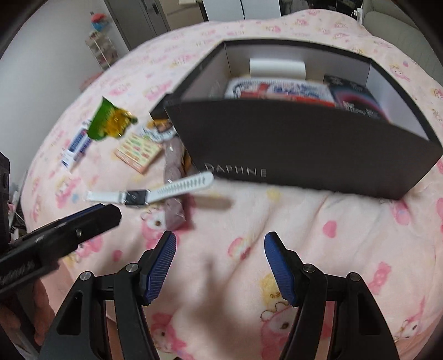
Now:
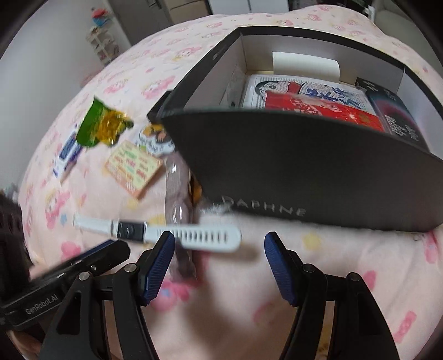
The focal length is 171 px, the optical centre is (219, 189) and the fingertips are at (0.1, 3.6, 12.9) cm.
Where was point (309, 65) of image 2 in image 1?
[279, 68]
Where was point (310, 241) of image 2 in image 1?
[273, 195]
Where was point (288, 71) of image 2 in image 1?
[262, 74]
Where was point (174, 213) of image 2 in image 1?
[170, 177]
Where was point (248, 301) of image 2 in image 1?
[224, 239]
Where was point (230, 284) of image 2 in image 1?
[211, 226]
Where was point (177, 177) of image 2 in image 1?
[173, 153]
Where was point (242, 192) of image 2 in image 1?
[222, 160]
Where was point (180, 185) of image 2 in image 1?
[176, 158]
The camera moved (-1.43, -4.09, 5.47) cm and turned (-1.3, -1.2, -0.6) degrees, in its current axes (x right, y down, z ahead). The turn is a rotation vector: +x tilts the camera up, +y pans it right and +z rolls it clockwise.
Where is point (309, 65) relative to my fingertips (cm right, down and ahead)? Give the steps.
Same point in image 1: (279, 68)
Lens distortion: too large to triangulate
Depth: about 16.3 cm
Right of the camera: about 12.3 cm
Down from the camera: about -17.1 cm
From the fingertips = (right, down, depth) - fingertips = (12.3, -17.1, 16.3) - (0.1, 3.6, 12.9) = (12.2, -20.7, 3.4) cm
Would closing now pinch that exact spot? no
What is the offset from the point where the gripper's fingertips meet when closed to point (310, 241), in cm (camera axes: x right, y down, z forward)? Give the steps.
Same point in image 1: (273, 195)
Lens distortion: too large to triangulate
Depth: about 12.1 cm
Right of the camera: about 7.5 cm
Down from the camera: about 4.2 cm
From the fingertips = (right, down, depth) - fingertips = (7.5, 4.2, 12.1) - (0.1, 3.6, 12.9) = (7.4, 0.6, -0.8) cm
Would closing now pinch that exact spot? no
